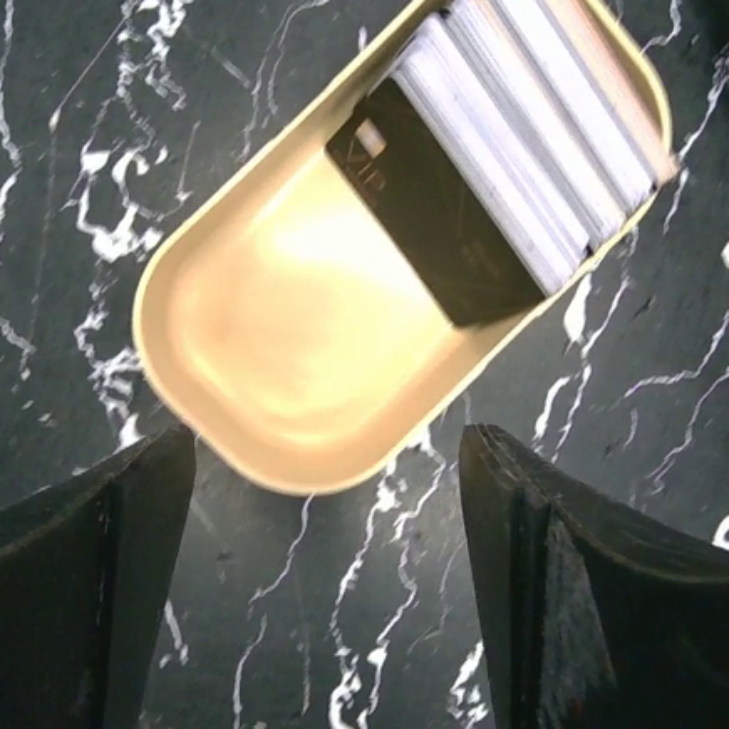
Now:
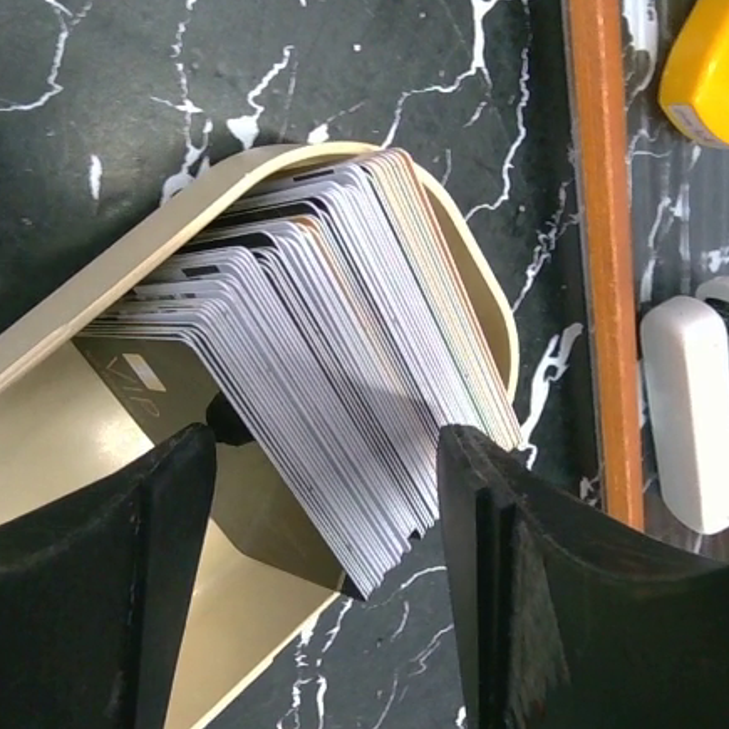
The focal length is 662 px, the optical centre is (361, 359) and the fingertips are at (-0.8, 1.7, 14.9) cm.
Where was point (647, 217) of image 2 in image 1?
out of view
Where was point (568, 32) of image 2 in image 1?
out of view
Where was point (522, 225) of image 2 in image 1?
[696, 55]
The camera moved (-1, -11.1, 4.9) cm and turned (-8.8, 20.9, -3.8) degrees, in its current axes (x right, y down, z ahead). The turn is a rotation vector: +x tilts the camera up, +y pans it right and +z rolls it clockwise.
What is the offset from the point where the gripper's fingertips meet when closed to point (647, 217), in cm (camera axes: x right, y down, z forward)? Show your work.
In image 1: out of view, so can't triangulate
Depth ≈ 24.4 cm
Right of the camera = (x - centre x) * depth / focal length = (647 - 361) * 24.4 / 662 = 10.5 cm
Down from the camera = (y - centre y) * depth / focal length = (217 - 359) * 24.4 / 662 = -5.2 cm
Offset = (right, down, depth) - fingertips = (10.5, -5.2, 24.4) - (-0.8, 1.7, 14.9) = (11.3, -6.9, 9.5) cm
Between the fingers? no
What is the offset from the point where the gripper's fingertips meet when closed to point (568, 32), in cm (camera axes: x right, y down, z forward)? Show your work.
In image 1: out of view, so can't triangulate
Depth ≈ 19.3 cm
Right of the camera ≈ 6.1 cm
Down from the camera ≈ -9.7 cm
Offset = (right, down, depth) - fingertips = (6.1, -9.7, 19.3) - (-0.8, 1.7, 14.9) = (6.9, -11.4, 4.4) cm
Between the fingers? no
